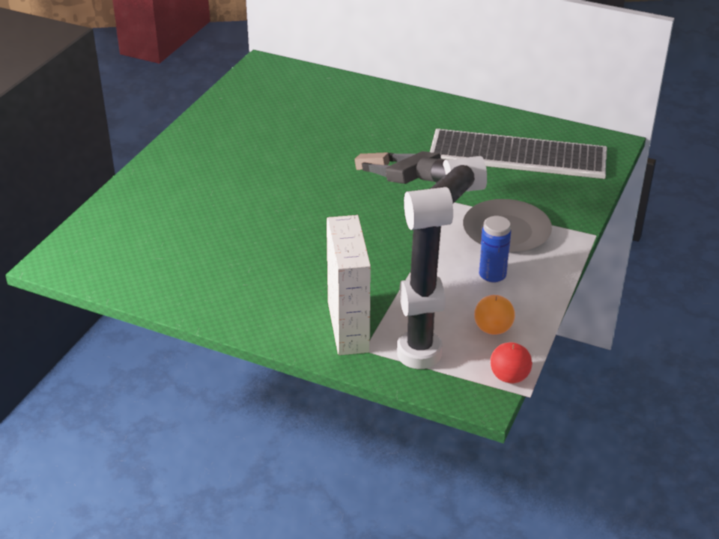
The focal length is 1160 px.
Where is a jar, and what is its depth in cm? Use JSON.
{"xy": [495, 249], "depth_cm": 247.0}
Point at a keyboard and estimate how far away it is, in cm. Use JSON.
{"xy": [523, 153], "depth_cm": 290.7}
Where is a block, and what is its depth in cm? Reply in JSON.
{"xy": [372, 159], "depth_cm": 254.9}
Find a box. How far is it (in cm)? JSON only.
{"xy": [348, 284], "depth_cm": 223.9}
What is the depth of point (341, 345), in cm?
233.4
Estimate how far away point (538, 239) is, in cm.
263.6
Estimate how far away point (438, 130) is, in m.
2.993
